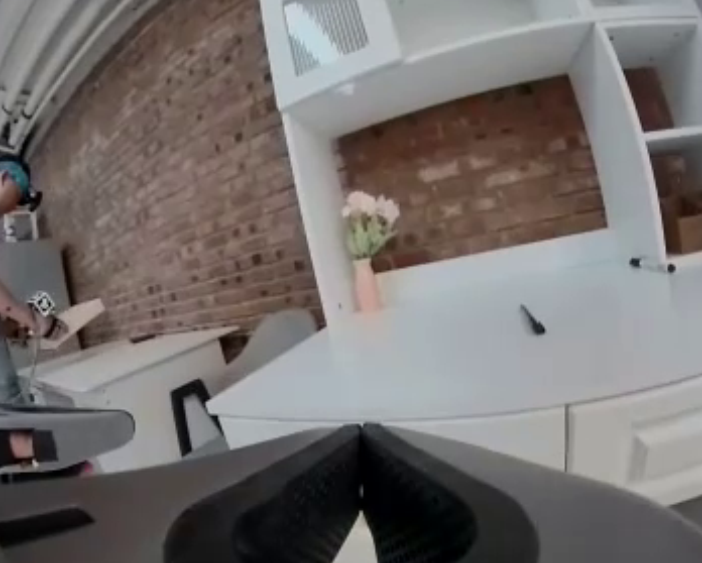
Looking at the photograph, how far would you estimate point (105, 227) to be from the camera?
1465 mm

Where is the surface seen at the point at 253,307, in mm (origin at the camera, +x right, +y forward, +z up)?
(-374, 1138, -101)

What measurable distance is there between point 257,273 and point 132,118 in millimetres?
1137

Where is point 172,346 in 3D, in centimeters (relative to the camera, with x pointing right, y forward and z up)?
(-63.0, 98.7, -22.9)

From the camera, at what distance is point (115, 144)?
1348 mm

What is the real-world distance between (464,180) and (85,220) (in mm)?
2125

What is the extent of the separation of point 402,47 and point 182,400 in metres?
1.096

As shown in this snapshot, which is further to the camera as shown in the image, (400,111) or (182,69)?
(182,69)

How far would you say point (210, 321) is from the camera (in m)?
1.232

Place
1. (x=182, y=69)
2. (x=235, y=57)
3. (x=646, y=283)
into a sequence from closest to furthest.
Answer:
(x=646, y=283)
(x=235, y=57)
(x=182, y=69)

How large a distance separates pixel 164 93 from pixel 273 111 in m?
0.682

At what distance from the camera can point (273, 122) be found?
99.4cm

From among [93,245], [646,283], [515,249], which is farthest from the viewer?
[93,245]

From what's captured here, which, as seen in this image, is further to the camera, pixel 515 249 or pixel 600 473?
pixel 515 249

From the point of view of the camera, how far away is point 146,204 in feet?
4.250

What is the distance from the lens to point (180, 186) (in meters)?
1.196

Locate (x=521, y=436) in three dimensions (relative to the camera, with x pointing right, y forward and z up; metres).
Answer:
(0.145, 0.224, -0.134)

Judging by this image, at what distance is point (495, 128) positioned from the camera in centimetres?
75.2

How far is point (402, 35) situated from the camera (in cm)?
72.0

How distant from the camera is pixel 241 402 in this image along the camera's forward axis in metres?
0.351

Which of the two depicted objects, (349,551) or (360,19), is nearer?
(349,551)

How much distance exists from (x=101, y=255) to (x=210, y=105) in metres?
1.139

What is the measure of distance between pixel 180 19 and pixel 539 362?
188.6 centimetres
